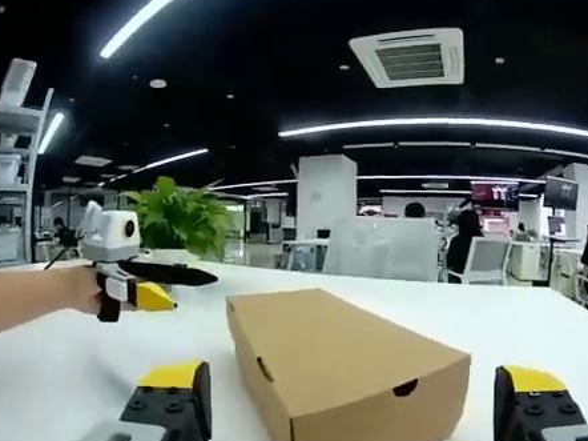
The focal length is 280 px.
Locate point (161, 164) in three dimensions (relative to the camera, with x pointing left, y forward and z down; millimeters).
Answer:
(2894, 5499, -1226)

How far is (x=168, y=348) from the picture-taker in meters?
0.401

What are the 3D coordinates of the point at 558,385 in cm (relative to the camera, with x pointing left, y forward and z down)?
(-8.7, 4.9, 5.6)

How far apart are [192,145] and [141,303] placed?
204.01 inches

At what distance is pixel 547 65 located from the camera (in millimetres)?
1625

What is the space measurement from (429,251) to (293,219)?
411.6 centimetres

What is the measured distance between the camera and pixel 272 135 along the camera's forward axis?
4600 mm

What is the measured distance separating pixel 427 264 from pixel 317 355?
93.9cm

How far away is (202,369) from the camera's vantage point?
9.6cm

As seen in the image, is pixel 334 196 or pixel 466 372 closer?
pixel 466 372

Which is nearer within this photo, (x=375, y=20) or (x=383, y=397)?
(x=383, y=397)

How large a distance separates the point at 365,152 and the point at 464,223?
10.019ft

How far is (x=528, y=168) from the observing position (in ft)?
13.873

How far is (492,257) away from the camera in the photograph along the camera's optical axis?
194.2 centimetres

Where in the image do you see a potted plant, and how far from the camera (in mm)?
[181, 221], 739 mm

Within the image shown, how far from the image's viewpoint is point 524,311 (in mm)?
488

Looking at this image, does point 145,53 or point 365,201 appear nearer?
point 145,53

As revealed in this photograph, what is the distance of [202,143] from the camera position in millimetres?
4828
